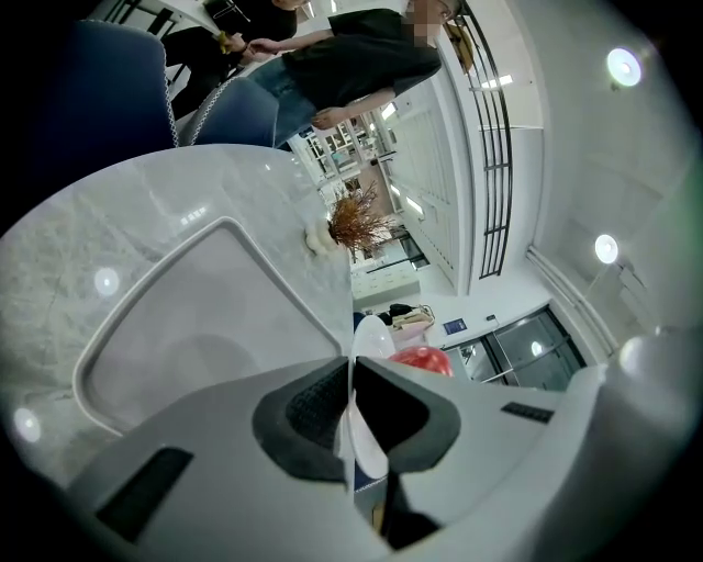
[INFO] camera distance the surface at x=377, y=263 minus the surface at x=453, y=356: 201 centimeters
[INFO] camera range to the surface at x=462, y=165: 181 centimeters
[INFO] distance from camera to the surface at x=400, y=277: 406 centimeters
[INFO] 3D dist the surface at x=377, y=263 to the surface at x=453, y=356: 316 centimeters
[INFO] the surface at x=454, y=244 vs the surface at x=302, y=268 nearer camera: The surface at x=302, y=268
